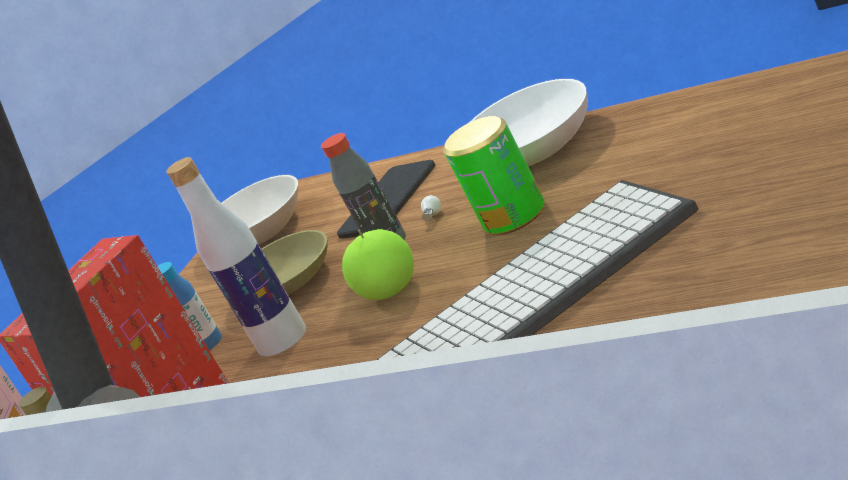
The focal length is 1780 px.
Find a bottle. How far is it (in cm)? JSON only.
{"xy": [359, 188], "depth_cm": 199.0}
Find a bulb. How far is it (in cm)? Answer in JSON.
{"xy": [430, 207], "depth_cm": 203.2}
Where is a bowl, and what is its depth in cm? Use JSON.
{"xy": [265, 205], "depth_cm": 228.2}
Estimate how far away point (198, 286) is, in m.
2.192
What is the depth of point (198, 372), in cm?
187.1
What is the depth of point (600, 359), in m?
1.207
